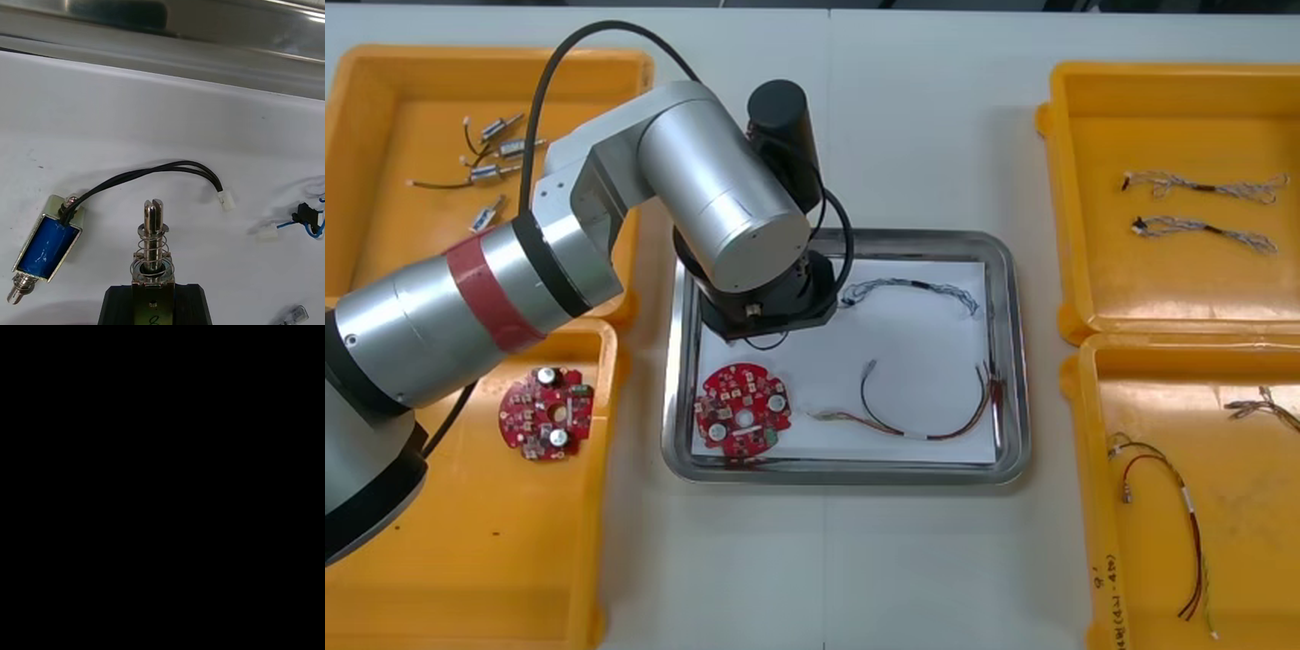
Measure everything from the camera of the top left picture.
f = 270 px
Depth order question: does the tray seen at [163, 18] come after the spot at [86, 101] going away from the camera? Reply YES or NO.
NO
Depth order question: does the spot at [174, 39] come after the spot at [49, 105] going away from the camera? Reply YES or NO.
NO
Depth order question: does the spot at [224, 88] come after the spot at [208, 288] going away from the camera? Reply YES or NO.
NO
Let me know the depth of the spot at [79, 231]. Answer in a sentence.
That's 96 millimeters.
For this image, determine the depth of the spot at [235, 124]. Tell me briefly.
103 millimeters.
